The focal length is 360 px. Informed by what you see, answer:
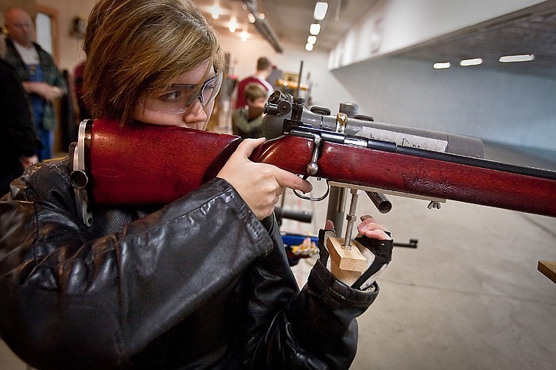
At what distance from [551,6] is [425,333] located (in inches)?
53.3

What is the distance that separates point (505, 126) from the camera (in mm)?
1037

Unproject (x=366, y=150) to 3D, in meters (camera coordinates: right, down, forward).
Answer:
(0.18, -0.07, 0.72)

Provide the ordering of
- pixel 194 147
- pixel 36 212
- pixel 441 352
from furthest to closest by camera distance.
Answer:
pixel 441 352
pixel 194 147
pixel 36 212

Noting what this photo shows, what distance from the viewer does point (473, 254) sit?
7.91ft

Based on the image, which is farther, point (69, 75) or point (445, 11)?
point (69, 75)

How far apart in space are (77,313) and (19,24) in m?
2.73

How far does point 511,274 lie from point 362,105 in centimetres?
119

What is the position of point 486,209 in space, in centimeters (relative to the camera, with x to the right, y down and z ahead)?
(100, 12, 175)

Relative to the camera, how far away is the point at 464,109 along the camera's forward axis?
1.16 m

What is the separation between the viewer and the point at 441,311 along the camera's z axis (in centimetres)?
184

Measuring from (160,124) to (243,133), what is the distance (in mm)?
2199

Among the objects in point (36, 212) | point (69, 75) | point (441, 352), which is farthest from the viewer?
point (69, 75)

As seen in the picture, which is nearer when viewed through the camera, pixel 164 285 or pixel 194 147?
pixel 164 285

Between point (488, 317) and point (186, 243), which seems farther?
point (488, 317)

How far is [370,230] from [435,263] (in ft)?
6.24

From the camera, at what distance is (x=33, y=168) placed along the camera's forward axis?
651mm

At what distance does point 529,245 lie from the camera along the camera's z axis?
1.44 metres

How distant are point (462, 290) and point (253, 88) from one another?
85.3 inches

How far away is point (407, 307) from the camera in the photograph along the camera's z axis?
1.88 meters

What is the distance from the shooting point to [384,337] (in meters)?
1.66

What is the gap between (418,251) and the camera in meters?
2.47

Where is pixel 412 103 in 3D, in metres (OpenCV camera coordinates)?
(0.51, -0.31, 1.36)
